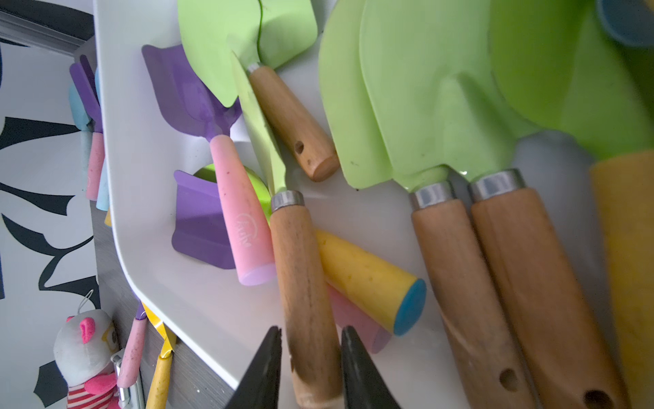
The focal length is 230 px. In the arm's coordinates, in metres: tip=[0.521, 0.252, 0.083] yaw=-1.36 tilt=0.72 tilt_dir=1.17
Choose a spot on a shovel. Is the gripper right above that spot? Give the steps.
Shovel: pixel (562, 73)
Spot straight below the gripper: (317, 336)
Error right in the image ≈ 0.073 m
Error up in the image ≈ 0.094 m
Image right, in the arm's axes = (cos(yaw), sin(yaw)) = (cos(-1.36), sin(-1.36)) = (0.209, -0.978)
Image up, in the arm's axes = (-sin(yaw), cos(yaw)) = (0.978, 0.209)
Move = error right × image right + error up × image up = 0.073 × (0.209, -0.978) + 0.094 × (0.978, 0.209) = (0.107, -0.052) m
New position = tip + move = (0.521, 0.252) + (0.107, -0.052) = (0.628, 0.200) m
Distance to move = √(0.107² + (-0.052)²) = 0.119 m
Lined up (within 0.02 m)? 0.119 ≥ 0.02, so no
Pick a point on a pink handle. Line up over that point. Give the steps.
Pink handle: pixel (248, 230)
Spot straight below the gripper: (317, 336)
Error right in the image ≈ -0.052 m
Error up in the image ≈ 0.035 m
Image right, in the arm's axes = (cos(yaw), sin(yaw)) = (cos(-1.36), sin(-1.36)) = (0.209, -0.978)
Image up, in the arm's axes = (-sin(yaw), cos(yaw)) = (0.978, 0.209)
Move = error right × image right + error up × image up = -0.052 × (0.209, -0.978) + 0.035 × (0.978, 0.209) = (0.023, 0.058) m
New position = tip + move = (0.521, 0.252) + (0.023, 0.058) = (0.544, 0.310) m
Distance to move = √(0.023² + 0.058²) = 0.062 m
Lined up already (within 0.02 m)? 0.062 ≥ 0.02, so no
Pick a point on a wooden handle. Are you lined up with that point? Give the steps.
Wooden handle: pixel (294, 124)
Spot straight below the gripper: (317, 336)
Error right in the image ≈ -0.034 m
Error up in the image ≈ 0.090 m
Image right, in the arm's axes = (cos(yaw), sin(yaw)) = (cos(-1.36), sin(-1.36)) = (0.209, -0.978)
Image up, in the arm's axes = (-sin(yaw), cos(yaw)) = (0.978, 0.209)
Move = error right × image right + error up × image up = -0.034 × (0.209, -0.978) + 0.090 × (0.978, 0.209) = (0.081, 0.052) m
New position = tip + move = (0.521, 0.252) + (0.081, 0.052) = (0.602, 0.304) m
Distance to move = √(0.081² + 0.052²) = 0.096 m
Lined up (within 0.02 m)? 0.096 ≥ 0.02, so no
